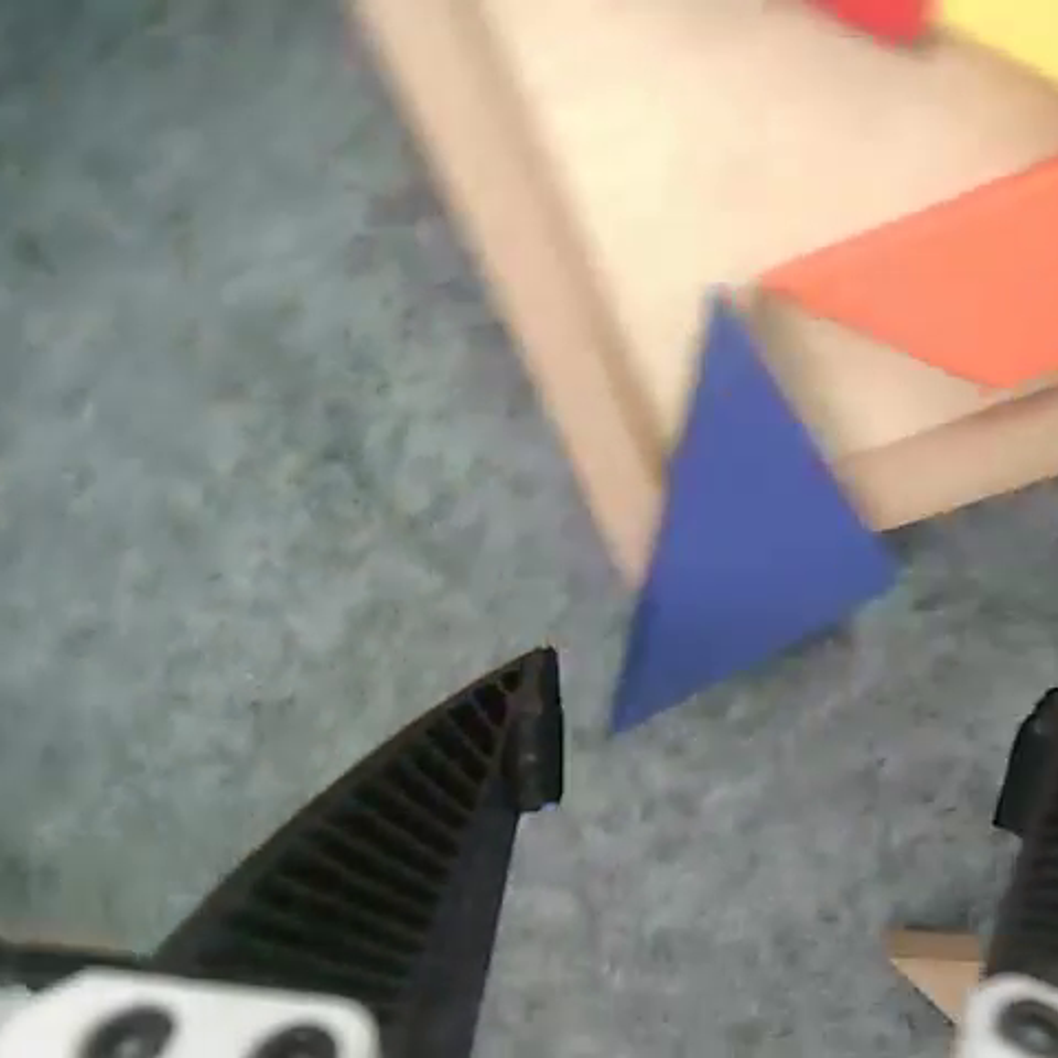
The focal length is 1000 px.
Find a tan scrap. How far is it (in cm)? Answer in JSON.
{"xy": [935, 973], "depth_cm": 18.4}
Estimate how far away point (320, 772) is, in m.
0.17
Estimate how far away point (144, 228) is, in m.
0.14
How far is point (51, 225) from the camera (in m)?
0.14
